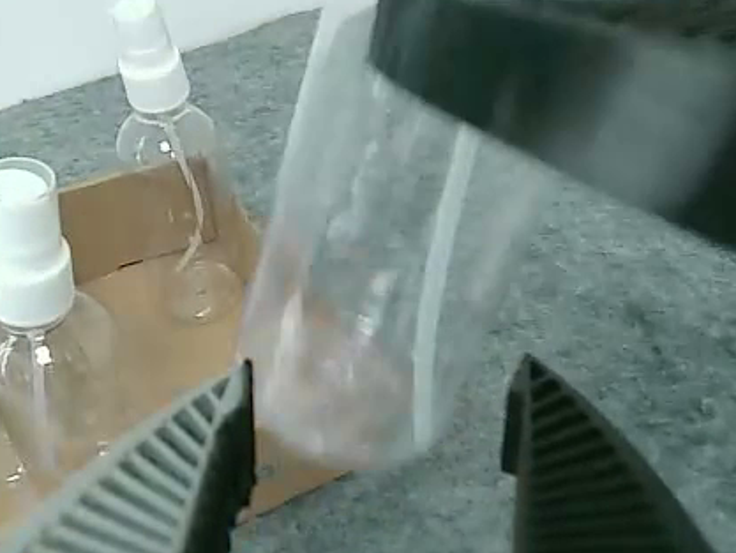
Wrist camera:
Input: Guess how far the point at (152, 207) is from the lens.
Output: 35.8cm
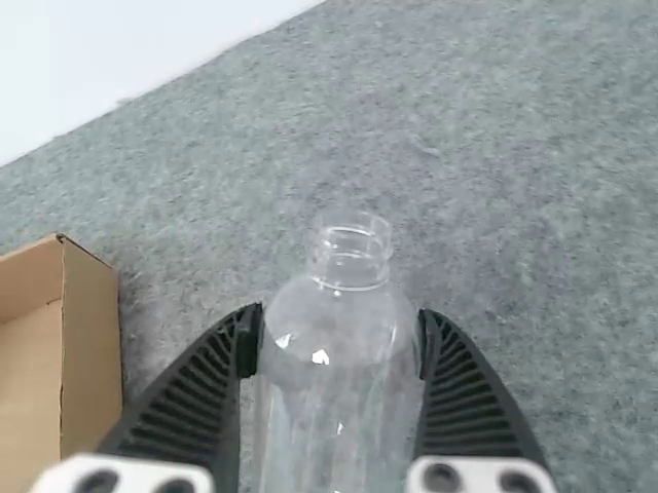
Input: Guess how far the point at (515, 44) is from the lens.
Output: 32.6cm
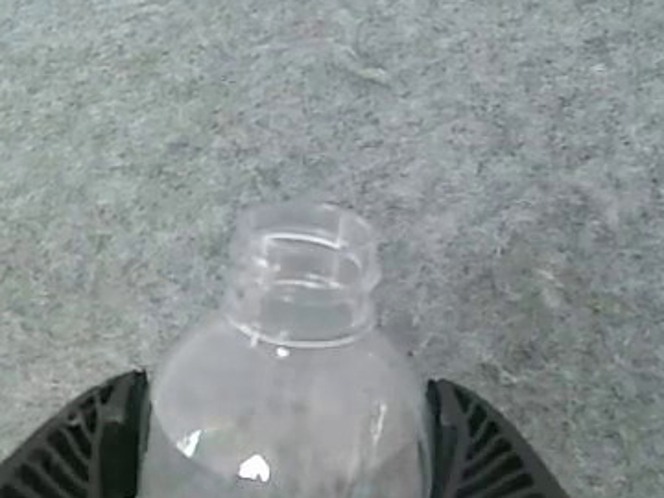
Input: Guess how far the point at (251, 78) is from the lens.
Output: 30.7cm
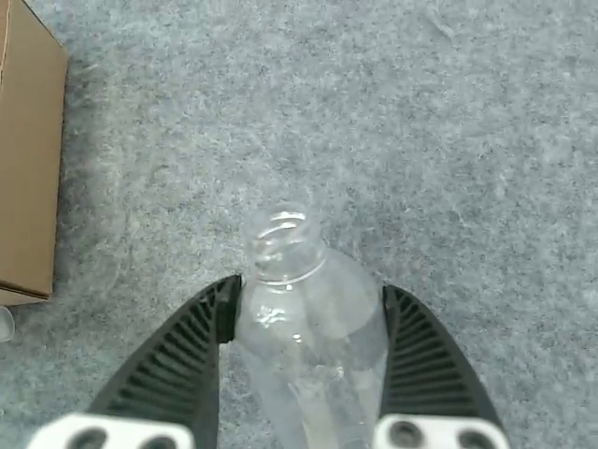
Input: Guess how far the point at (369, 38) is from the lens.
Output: 25.0cm
